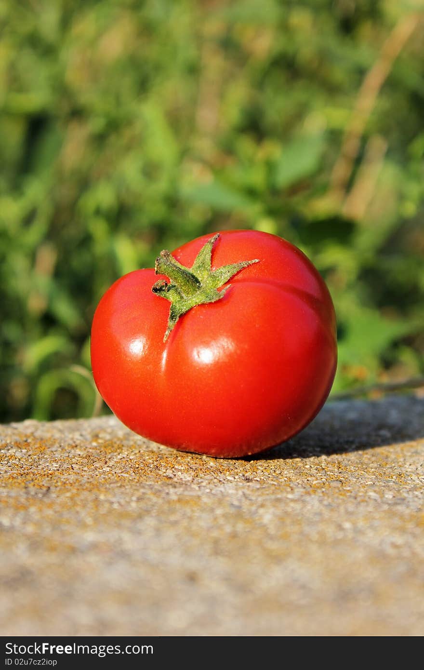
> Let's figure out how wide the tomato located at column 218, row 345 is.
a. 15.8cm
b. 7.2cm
b. 7.2cm
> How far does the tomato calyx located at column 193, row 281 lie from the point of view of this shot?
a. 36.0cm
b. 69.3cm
a. 36.0cm
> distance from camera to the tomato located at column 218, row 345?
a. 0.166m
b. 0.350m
b. 0.350m
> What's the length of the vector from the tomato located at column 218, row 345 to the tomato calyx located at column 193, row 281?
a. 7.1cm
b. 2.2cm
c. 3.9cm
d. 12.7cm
b. 2.2cm
